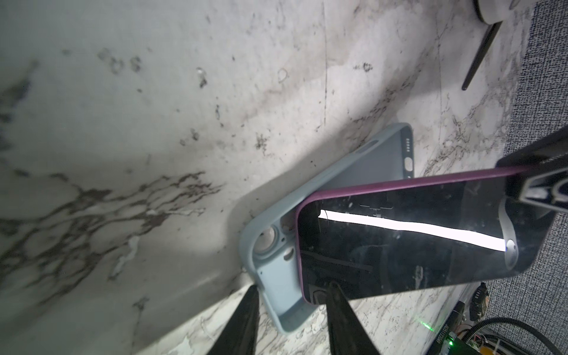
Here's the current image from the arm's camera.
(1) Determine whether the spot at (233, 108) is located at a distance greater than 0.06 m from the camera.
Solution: yes
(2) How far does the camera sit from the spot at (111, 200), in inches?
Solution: 2.6 in
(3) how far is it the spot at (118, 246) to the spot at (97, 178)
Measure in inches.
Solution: 0.9 in
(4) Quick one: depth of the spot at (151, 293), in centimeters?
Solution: 7.8 cm
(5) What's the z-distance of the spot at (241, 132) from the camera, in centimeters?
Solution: 8.7 cm
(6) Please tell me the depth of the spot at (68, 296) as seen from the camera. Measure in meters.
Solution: 0.064 m
